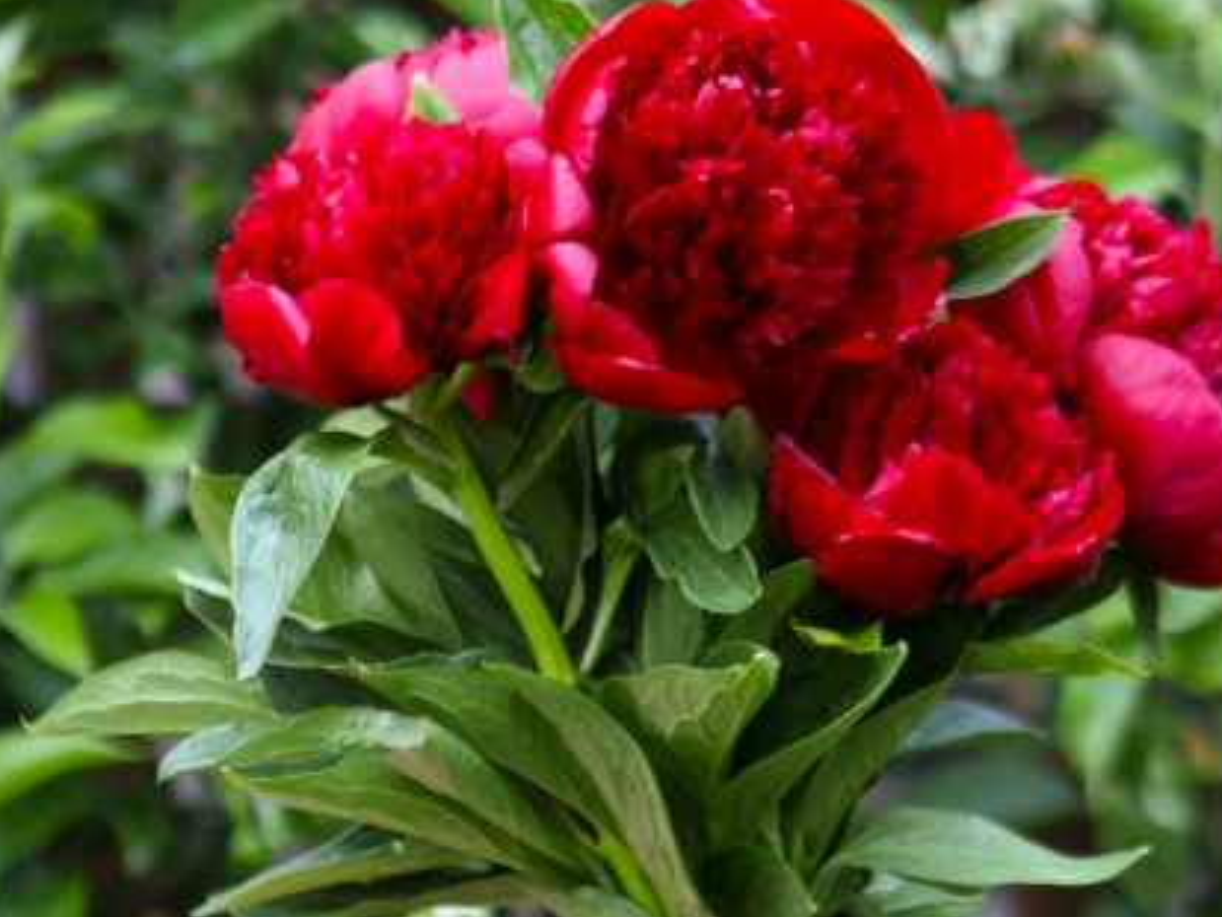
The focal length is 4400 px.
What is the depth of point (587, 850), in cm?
110.9
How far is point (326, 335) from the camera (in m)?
1.00
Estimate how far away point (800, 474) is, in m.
1.04
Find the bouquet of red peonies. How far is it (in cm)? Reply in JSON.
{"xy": [702, 619], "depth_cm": 109.7}
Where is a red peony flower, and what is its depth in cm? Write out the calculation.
Location: (753, 193)
Edges: (551, 300), (936, 93)
Apparent size = √((936 - 551)² + (300 - 93)²) = 437 px
Actual size ≈ 10.0 cm
Depth = focal length × actual size / apparent size = 4400 × 10.0 / 437 = 100.7 cm
